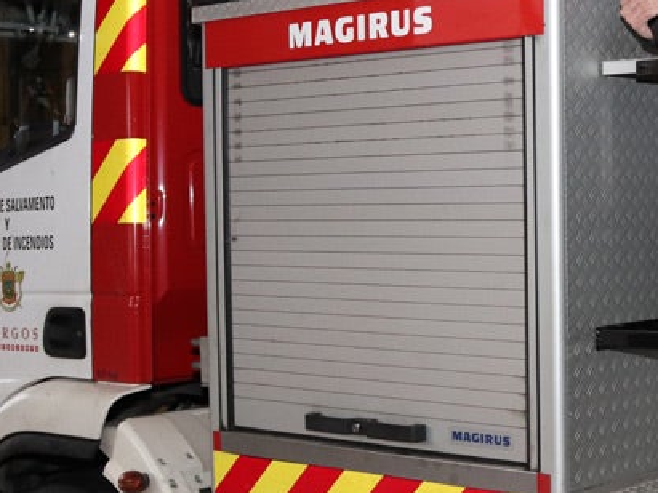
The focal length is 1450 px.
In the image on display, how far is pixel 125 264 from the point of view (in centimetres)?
453

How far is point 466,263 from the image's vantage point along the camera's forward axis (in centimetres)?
360

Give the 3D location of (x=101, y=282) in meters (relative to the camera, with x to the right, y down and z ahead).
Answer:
(-0.70, 0.11, 4.60)

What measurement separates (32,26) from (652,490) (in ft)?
8.56

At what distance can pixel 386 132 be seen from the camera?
3.80 metres

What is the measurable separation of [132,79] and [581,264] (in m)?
1.68

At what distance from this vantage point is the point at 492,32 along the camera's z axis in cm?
348

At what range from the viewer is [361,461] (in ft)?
12.8

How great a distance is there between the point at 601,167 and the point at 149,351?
1.66m

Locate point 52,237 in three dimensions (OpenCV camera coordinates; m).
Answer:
(-0.88, -0.03, 4.77)

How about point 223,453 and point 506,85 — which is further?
point 223,453

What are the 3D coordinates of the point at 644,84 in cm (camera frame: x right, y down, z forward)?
(81, -42, 366)

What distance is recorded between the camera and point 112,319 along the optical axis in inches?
180

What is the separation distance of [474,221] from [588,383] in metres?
0.49

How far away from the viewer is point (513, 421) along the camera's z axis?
3.50m

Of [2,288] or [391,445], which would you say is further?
[2,288]

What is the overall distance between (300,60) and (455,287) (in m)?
0.82

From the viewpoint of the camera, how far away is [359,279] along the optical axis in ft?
12.8

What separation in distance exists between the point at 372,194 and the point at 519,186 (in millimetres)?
515

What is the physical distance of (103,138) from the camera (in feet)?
15.1

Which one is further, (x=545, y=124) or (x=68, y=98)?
(x=68, y=98)
